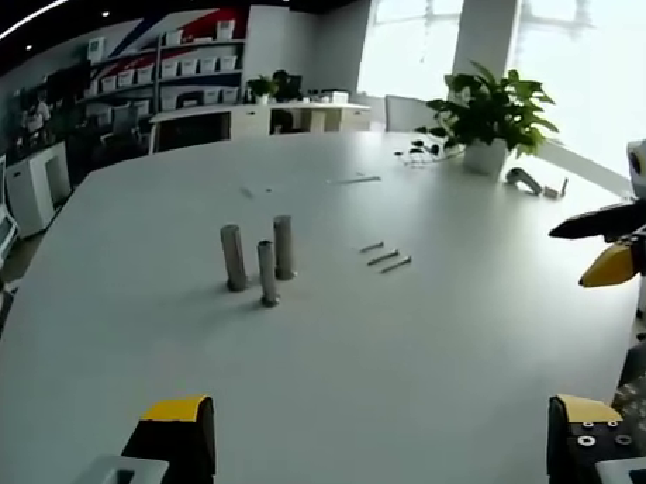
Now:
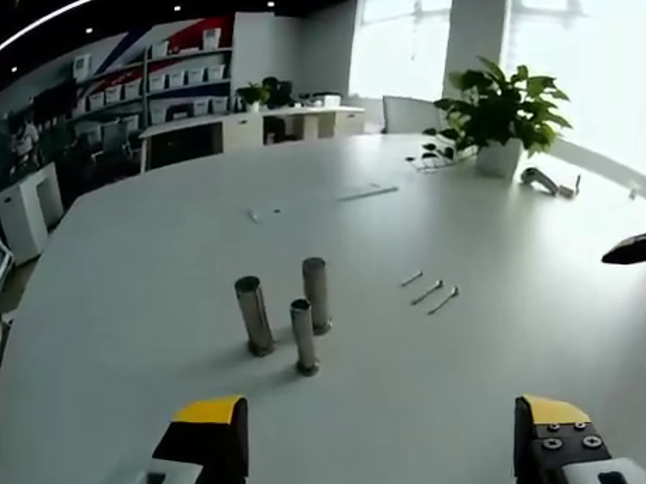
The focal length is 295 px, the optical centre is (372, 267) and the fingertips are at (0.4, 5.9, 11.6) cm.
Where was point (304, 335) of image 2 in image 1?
[267, 272]
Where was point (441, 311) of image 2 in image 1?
[392, 273]
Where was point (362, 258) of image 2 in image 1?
[335, 230]
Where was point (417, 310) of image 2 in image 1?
[371, 270]
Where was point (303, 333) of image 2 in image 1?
[266, 271]
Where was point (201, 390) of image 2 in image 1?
[184, 314]
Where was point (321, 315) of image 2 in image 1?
[286, 263]
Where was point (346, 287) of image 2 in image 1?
[315, 249]
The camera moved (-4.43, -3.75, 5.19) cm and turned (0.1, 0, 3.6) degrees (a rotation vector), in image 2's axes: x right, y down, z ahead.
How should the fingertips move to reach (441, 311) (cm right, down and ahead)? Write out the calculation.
Same point in image 1: (392, 273)
Lens distortion: small
Corrected for the turn = (392, 273) rotated by (-0.1, 0, -3.6) degrees = (392, 272)
Shift in x = 392 − 441 = -49 px
Pixels from centre = 392 − 372 = 20 px
Depth = (focal length × move right − pixels from centre × move ahead) / shift = (295 × (-4.43) − 20 × 5.19) / (-49) = (-1306.85 − 103.8) / (-49) = -1410.65 / (-49) = 28.8 cm
Right of the camera ≈ 6.9 cm
Down from the camera ≈ 4.4 cm
Offset = (right, down, depth) − fingertips = (6.9, 4.4, 28.8) − (0.4, 5.9, 11.6) = (6.5, -1.5, 17.2) cm
Is that point where the fingertips would close? no
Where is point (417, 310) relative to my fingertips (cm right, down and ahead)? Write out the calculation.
Same point in image 1: (371, 270)
Lens distortion: small
Corrected for the turn = (371, 270) rotated by (-0.1, 0, -3.6) degrees = (371, 271)
Shift in x = 371 − 417 = -46 px
Pixels from centre = 371 − 372 = -1 px
Depth = (focal length × move right − pixels from centre × move ahead) / shift = (295 × (-4.43) − (-1) × 5.19) / (-46) = (-1306.85 − (-5.19)) / (-46) = -1301.66 / (-46) = 28.3 cm
Right of the camera = (x − centre x) × depth / focal length = (417 − 372) × 28.3 / 295 = 4.3 cm
Down from the camera = (y − centre y) × depth / focal length = (310 − 267) × 28.3 / 295 = 4.1 cm
Offset = (right, down, depth) − fingertips = (4.3, 4.1, 28.3) − (0.4, 5.9, 11.6) = (3.9, -1.8, 16.7) cm
Is that point where the fingertips would close? no
